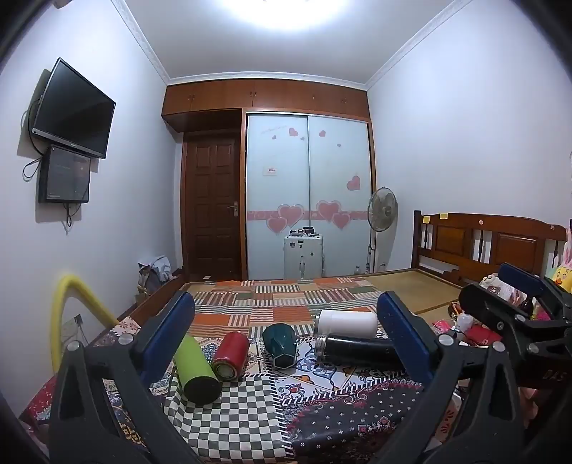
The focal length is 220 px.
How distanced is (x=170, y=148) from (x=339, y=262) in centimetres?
265.9

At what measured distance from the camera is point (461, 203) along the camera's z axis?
46.94 inches

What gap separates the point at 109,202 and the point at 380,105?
289.4cm

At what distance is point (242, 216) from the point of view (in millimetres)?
2336

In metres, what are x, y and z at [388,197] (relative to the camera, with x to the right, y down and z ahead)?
(1.000, -0.324, 1.972)

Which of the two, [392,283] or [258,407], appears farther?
[392,283]

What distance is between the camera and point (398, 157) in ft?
6.42

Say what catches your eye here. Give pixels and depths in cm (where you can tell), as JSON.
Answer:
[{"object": "green tumbler", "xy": [197, 369], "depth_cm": 28.7}, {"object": "black flask", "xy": [358, 352], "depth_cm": 36.1}, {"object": "red cup", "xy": [231, 352], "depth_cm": 36.3}, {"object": "wooden headboard", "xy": [493, 243]}, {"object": "dark teal faceted cup", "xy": [281, 344], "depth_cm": 39.3}, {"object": "fan", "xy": [383, 211], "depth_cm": 196.4}]

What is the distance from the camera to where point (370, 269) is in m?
2.32

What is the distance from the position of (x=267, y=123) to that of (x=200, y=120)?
3.020 feet

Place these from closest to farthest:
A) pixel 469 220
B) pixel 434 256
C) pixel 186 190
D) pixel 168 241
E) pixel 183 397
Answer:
pixel 183 397 < pixel 469 220 < pixel 434 256 < pixel 168 241 < pixel 186 190

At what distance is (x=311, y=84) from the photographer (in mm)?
2280

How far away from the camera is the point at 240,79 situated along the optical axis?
2159 mm

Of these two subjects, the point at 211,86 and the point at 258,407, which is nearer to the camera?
the point at 258,407

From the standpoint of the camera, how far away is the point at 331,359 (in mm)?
379

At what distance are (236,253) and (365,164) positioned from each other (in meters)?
2.05

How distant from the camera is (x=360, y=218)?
8.225 feet

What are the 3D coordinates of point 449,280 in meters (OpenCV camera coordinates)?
(1.226, 0.373, 1.279)
